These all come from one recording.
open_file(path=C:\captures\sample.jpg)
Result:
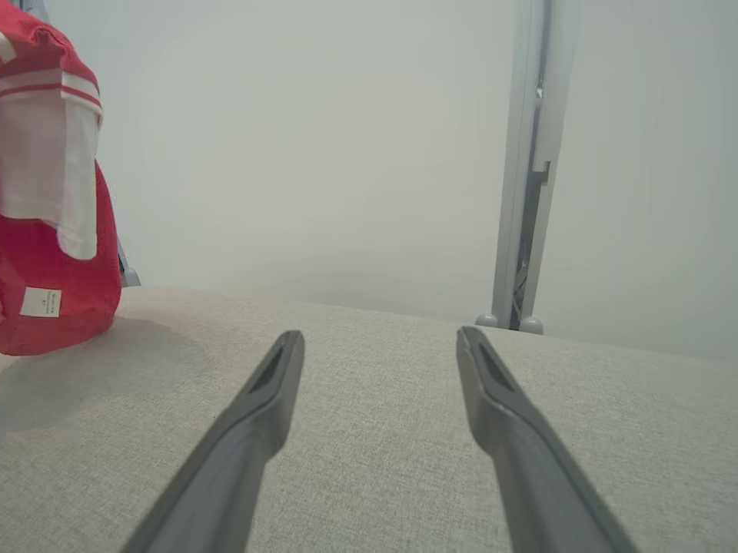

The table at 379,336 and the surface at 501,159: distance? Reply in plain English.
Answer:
Around 35.4 cm.
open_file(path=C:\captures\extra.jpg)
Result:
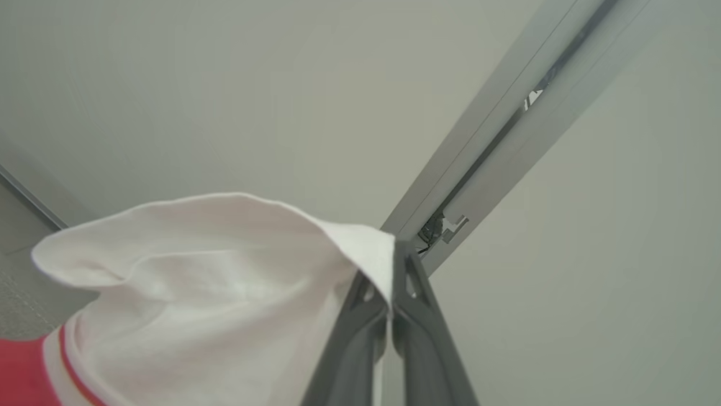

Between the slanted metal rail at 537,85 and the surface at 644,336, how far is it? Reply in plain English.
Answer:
About 25.3 cm, straight-line.
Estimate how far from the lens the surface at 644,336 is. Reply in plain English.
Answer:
Approximately 30.8 cm.
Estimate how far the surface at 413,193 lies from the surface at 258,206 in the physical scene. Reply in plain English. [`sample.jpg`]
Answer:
It's about 32.6 cm.
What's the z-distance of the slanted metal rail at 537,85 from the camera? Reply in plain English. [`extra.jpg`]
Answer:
About 30.4 cm from the camera.
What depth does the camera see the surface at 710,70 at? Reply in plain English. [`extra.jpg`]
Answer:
Close to 24.0 cm.
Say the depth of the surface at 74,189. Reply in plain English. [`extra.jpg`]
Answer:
Approximately 52.6 cm.
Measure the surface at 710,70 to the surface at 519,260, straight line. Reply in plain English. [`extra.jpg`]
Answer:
It's about 21.9 cm.
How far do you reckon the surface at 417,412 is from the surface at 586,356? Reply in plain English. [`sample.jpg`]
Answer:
About 18.0 cm.
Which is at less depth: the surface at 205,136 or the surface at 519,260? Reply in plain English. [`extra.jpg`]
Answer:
The surface at 519,260, by the look of it.
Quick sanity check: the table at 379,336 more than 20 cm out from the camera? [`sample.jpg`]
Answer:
Yes
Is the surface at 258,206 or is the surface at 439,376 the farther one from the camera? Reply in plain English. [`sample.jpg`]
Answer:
Looks like the surface at 258,206.
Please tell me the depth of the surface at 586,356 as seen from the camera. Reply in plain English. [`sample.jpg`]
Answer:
I'd say 33.8 cm.
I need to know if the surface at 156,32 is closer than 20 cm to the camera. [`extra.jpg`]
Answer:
No
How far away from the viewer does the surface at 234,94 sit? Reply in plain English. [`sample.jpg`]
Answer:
About 69.0 cm.
